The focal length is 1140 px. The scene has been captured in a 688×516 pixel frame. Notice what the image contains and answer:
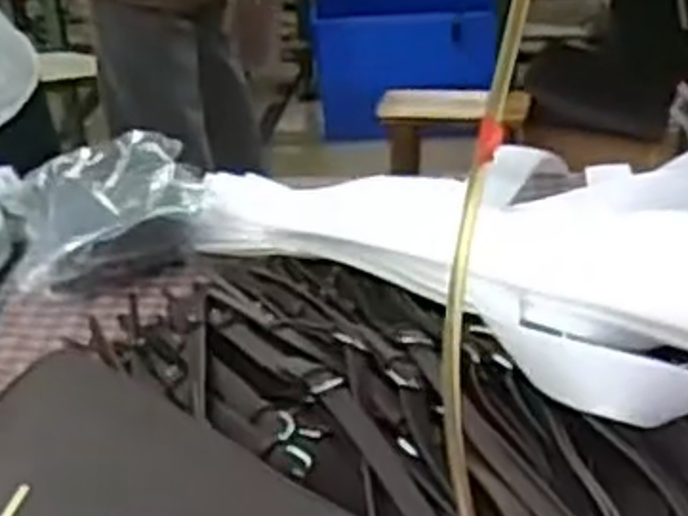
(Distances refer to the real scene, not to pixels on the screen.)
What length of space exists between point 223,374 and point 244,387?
0.038m

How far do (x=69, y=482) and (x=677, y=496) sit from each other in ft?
1.304

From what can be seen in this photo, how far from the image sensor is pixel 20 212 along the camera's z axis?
1.244 metres

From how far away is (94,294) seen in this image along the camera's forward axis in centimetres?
116.6

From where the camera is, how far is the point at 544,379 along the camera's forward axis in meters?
0.867

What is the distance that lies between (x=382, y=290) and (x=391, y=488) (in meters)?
0.331

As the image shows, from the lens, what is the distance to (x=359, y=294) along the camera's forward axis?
1079 mm

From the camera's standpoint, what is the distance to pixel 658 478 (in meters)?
0.768

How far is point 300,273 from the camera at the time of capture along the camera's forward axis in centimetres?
113.1

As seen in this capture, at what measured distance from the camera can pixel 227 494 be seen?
73.0 cm

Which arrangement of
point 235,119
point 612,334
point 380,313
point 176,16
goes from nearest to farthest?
point 612,334 → point 380,313 → point 176,16 → point 235,119

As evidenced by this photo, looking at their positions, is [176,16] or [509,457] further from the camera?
[176,16]

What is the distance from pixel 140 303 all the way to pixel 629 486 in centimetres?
53.8

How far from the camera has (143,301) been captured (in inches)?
44.00

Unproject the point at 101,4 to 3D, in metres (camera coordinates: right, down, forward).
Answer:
(-0.427, -0.446, 2.038)

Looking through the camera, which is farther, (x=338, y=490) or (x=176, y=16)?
(x=176, y=16)

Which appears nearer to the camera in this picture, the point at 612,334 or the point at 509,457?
the point at 509,457

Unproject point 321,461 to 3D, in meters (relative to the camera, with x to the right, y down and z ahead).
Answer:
(-0.016, 0.145, 0.808)

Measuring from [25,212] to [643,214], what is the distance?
2.126 feet

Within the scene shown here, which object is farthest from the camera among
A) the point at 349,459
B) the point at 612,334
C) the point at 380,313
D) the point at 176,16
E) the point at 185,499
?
the point at 176,16

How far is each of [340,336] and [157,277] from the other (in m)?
0.329

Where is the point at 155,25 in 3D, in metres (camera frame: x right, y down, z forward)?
(-0.341, -0.420, 2.089)

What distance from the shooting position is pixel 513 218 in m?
1.058
